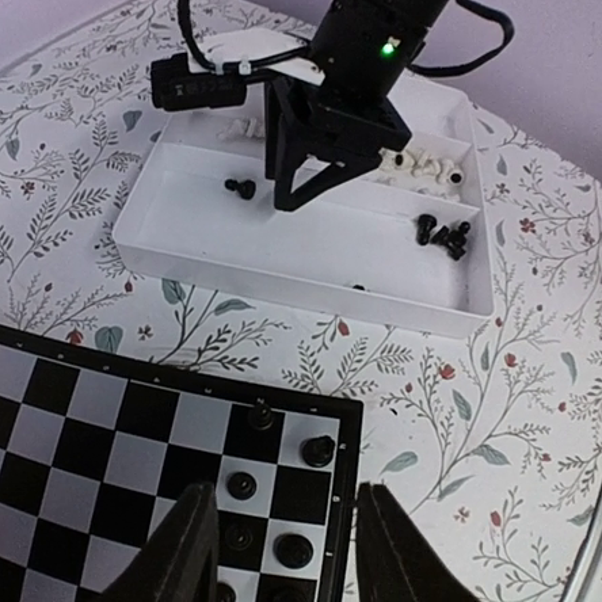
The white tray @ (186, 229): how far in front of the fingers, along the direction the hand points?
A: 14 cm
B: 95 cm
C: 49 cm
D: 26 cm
D

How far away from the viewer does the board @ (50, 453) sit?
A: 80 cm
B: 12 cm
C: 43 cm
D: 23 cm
D

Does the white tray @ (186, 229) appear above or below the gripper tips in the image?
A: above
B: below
A

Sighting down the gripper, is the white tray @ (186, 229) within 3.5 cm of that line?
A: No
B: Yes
A

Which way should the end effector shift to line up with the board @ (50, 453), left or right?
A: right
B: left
B

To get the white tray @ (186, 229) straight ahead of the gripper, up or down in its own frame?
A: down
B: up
A

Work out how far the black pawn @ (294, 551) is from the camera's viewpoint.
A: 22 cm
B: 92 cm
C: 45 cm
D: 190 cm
A

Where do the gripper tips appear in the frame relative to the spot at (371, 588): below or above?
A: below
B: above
B

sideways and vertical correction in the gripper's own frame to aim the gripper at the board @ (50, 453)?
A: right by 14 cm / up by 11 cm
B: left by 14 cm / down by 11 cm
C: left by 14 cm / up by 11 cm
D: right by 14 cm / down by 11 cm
B

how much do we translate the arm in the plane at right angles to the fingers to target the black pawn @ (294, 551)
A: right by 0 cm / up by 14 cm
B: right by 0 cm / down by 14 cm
B

